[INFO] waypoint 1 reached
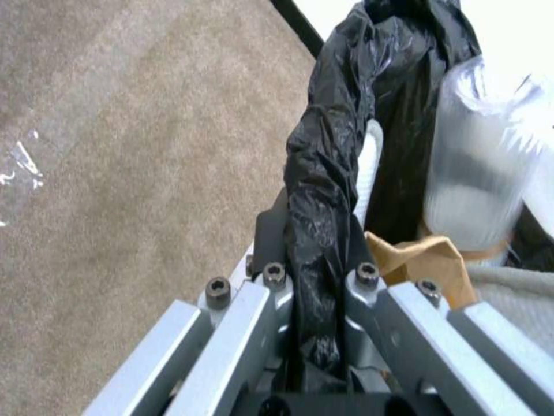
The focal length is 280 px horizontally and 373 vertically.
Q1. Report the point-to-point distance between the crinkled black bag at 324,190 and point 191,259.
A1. 0.438 m

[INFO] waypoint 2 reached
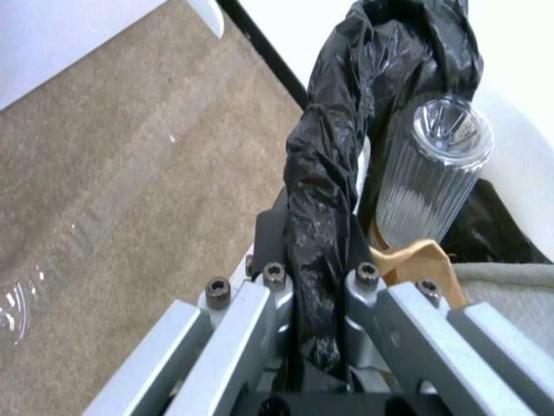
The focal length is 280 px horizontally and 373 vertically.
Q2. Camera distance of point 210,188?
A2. 0.652 m

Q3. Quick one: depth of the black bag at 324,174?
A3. 0.111 m

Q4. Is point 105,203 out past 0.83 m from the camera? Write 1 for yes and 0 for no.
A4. 0

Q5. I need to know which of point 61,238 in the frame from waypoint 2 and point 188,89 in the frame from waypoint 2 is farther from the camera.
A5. Point 188,89 in the frame from waypoint 2

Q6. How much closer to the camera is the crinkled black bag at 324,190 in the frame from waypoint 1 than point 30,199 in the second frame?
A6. 0.329 m

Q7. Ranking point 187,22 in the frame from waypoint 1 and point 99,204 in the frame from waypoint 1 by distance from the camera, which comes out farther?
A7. Point 187,22 in the frame from waypoint 1

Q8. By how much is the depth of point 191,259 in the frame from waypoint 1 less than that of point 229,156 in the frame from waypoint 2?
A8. 0.214 m

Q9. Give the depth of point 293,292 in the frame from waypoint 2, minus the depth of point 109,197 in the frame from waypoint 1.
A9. -0.352 m

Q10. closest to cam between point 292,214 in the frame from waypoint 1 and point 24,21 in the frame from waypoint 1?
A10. Point 292,214 in the frame from waypoint 1

